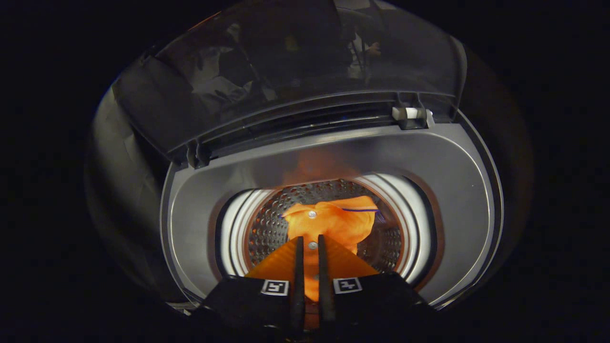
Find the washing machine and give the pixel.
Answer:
(200, 200)

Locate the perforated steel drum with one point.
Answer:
(267, 228)

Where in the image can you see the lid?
[286,71]

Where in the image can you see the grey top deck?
(452,190)

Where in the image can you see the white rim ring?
(233,228)

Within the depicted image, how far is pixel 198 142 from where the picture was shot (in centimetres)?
13.8
